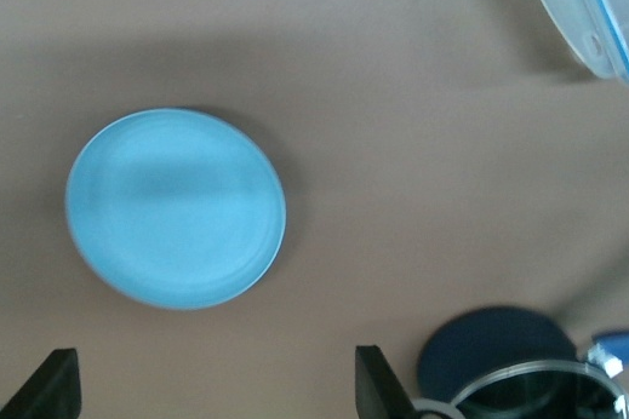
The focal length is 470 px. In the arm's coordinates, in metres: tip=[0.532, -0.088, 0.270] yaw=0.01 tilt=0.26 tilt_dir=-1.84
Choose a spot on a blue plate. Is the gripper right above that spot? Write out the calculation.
Blue plate: pixel (176, 206)
Spot straight below the gripper: (257, 139)
Offset right in the picture ~ -0.076 m
Offset up in the picture ~ -0.066 m
Picture right, in the arm's axes = (cos(yaw), sin(yaw)) = (cos(0.01), sin(0.01)) = (1.000, 0.010)
Picture up, in the arm's axes = (-sin(yaw), cos(yaw)) = (-0.010, 1.000)
Move = offset right * picture right + offset up * picture up = -0.076 * (1.000, 0.010) + (-0.066) * (-0.010, 1.000) = (-0.075, -0.067) m
New position = tip + move = (0.532, -0.088) + (-0.075, -0.067) = (0.457, -0.155) m
Length of the move = sqrt((-0.075)**2 + (-0.067)**2) = 0.101 m
Lined up (within 0.02 m)? 0.101 >= 0.02, so no
